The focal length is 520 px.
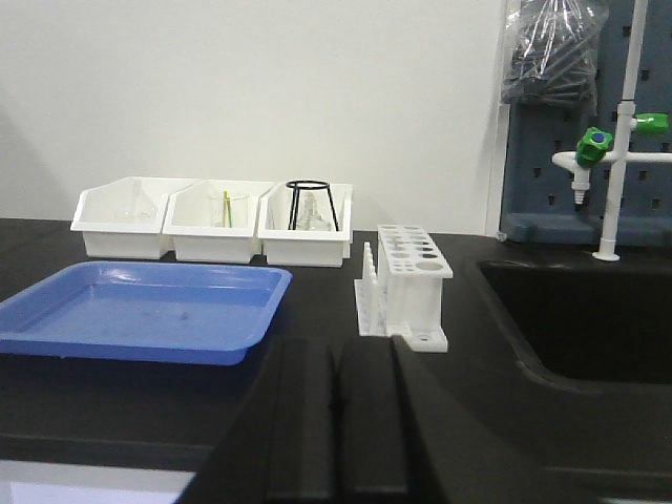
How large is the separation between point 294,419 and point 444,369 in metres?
0.487

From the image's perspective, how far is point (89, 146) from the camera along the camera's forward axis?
1.142 metres

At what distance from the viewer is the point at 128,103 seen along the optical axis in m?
1.112

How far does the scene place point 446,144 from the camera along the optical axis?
1080 millimetres

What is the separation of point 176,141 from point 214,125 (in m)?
0.091

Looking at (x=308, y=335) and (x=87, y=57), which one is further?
(x=87, y=57)

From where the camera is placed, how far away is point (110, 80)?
3.618 ft

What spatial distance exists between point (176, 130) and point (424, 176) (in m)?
0.537

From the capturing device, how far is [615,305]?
35.87 inches

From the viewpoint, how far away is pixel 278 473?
7.4 centimetres

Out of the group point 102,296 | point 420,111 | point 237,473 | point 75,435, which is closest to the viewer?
point 237,473

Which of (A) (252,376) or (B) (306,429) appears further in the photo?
(A) (252,376)

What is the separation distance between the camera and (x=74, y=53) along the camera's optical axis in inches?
43.11

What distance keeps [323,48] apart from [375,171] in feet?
0.884

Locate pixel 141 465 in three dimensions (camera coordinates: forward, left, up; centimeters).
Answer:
(43.2, 16.1, -18.9)

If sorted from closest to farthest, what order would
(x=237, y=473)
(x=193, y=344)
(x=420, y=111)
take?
(x=237, y=473)
(x=193, y=344)
(x=420, y=111)

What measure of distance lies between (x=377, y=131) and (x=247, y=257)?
400 millimetres

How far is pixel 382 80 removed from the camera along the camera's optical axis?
1060mm

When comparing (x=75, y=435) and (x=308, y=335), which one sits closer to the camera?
(x=75, y=435)

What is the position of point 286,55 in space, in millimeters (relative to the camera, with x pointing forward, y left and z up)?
(1062, 102, 370)

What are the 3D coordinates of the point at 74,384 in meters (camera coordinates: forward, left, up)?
(0.511, 0.255, -0.144)

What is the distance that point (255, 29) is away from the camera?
1.055 m
